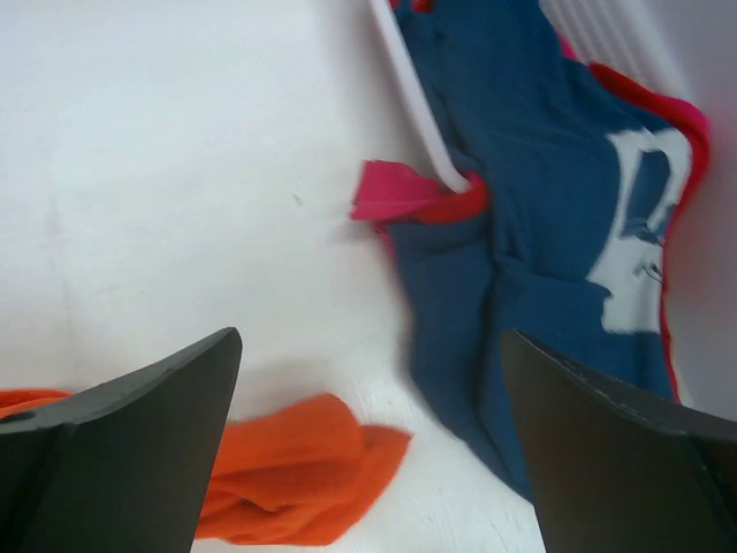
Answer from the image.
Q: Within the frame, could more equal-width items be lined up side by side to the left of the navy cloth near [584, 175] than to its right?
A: yes
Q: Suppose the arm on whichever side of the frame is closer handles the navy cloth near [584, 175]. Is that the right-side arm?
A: yes
